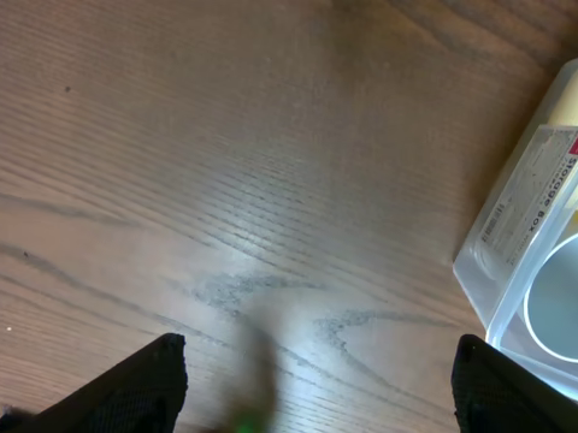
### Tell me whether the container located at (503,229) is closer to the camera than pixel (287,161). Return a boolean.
true

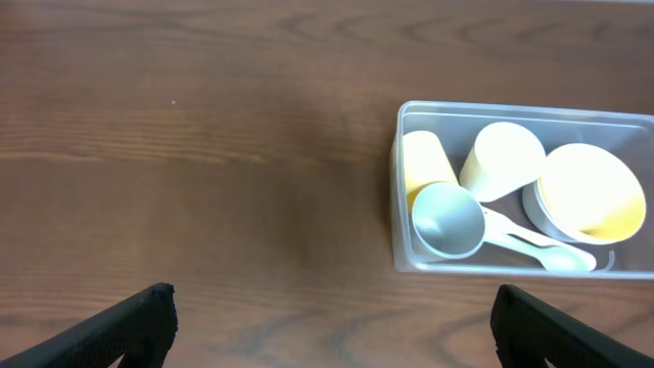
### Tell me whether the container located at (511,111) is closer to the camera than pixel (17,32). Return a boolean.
true

